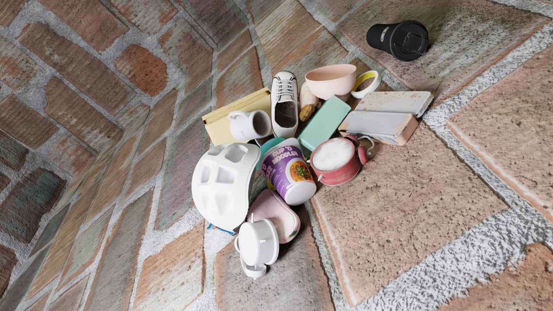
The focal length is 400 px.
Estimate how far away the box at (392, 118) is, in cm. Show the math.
Edges: (339, 130), (433, 96)
Real size ~ 24.6 cm
Size in pixels = sqrt((433 - 339)**2 + (130 - 96)**2) = 100 px
Depth = focal length * real size / size in pixels = 400 * 24.6 / 100 = 98.4 cm
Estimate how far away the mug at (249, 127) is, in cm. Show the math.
Edges: (229, 125), (271, 125)
Real size ~ 12.8 cm
Size in pixels = 271 - 229 = 42 px
Depth = focal length * real size / size in pixels = 400 * 12.8 / 42 = 121.9 cm
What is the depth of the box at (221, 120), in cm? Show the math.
Edges: (207, 132), (270, 102)
Real size ~ 23.6 cm
Size in pixels = sqrt((270 - 207)**2 + (132 - 102)**2) = 70 px
Depth = focal length * real size / size in pixels = 400 * 23.6 / 70 = 134.9 cm
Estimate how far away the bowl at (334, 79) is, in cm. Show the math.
Edges: (307, 85), (356, 75)
Real size ~ 14.4 cm
Size in pixels = sqrt((356 - 307)**2 + (85 - 75)**2) = 50 px
Depth = focal length * real size / size in pixels = 400 * 14.4 / 50 = 115.2 cm
